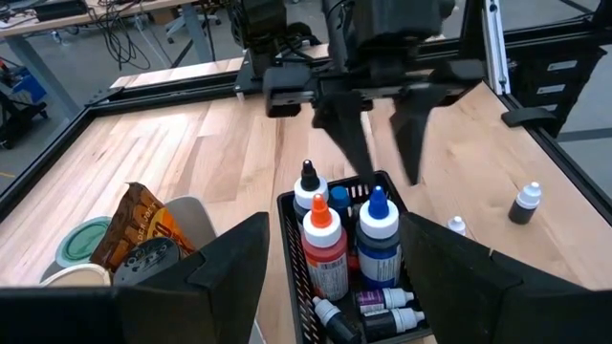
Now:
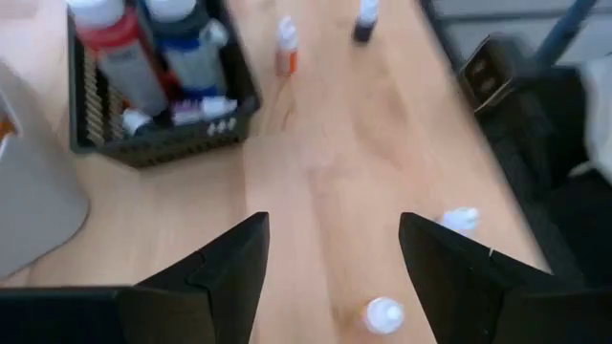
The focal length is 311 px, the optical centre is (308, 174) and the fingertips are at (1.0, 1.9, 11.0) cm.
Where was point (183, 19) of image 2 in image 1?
[386, 237]
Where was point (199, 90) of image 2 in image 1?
[381, 282]
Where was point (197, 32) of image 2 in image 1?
[395, 245]
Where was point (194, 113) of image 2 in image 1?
[380, 308]
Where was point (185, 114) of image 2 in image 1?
[371, 307]
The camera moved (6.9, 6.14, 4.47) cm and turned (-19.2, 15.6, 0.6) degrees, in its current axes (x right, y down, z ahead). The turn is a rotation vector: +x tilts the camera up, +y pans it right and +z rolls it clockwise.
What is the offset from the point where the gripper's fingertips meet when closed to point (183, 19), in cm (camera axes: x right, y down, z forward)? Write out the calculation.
Match in image 1: (386, 237)
Lens distortion: small
Without the rotation = (386, 237) rotated by (19.2, -15.6, -0.6) degrees = (299, 130)
Shift in x = 299 - 183 = 116 px
Pixels from centre = 299 - 308 = -9 px
Depth = (focal length * move right - pixels from centre * move ahead) / shift = (311 * 6.9 - (-9) * 4.47) / 116 = (2145.9 - (-40.23)) / 116 = 2186.13 / 116 = 18.8 cm
Right of the camera ≈ -7.7 cm
Down from the camera ≈ -9.5 cm
From the fingertips = (right, down, depth) - fingertips = (-7.7, -9.5, 18.8) - (1.0, 1.9, 11.0) = (-8.7, -11.4, 7.8) cm
Would the fingertips close on that exact spot? no
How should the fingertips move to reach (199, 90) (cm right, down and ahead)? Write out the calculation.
Match in image 1: (381, 282)
Lens distortion: small
Without the rotation = (381, 282) rotated by (19.2, -15.6, -0.6) degrees = (293, 172)
Shift in x = 293 - 199 = 94 px
Pixels from centre = 293 - 308 = -15 px
Depth = (focal length * move right - pixels from centre * move ahead) / shift = (311 * 6.9 - (-15) * 4.47) / 94 = (2145.9 - (-67.05)) / 94 = 2212.95 / 94 = 23.5 cm
Right of the camera = (x - centre x) * depth / focal length = (199 - 308) * 23.5 / 311 = -8.2 cm
Down from the camera = (y - centre y) * depth / focal length = (90 - 174) * 23.5 / 311 = -6.3 cm
From the fingertips = (right, down, depth) - fingertips = (-8.2, -6.3, 23.5) - (1.0, 1.9, 11.0) = (-9.2, -8.2, 12.5) cm
Would the fingertips close on that exact spot? no
